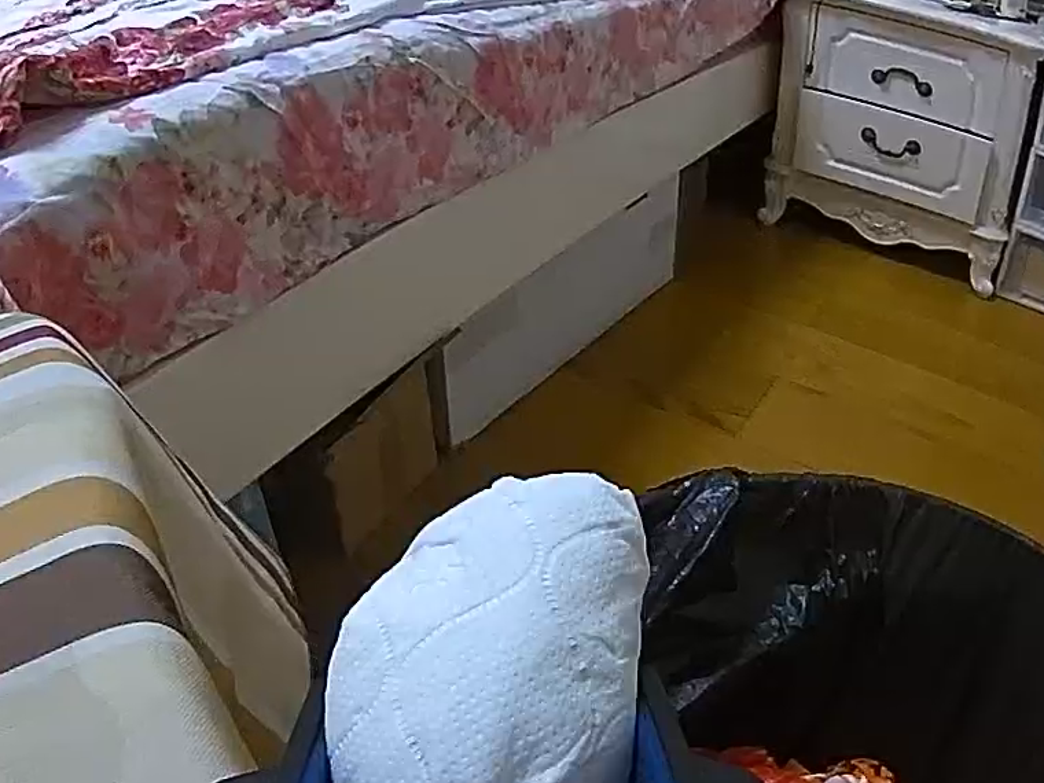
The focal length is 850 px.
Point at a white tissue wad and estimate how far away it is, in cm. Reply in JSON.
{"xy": [481, 690], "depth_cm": 9.9}
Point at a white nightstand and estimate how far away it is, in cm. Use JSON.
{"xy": [900, 120], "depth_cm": 138.9}
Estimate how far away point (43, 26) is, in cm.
88.6
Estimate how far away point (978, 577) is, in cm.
28.0
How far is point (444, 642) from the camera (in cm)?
10.5
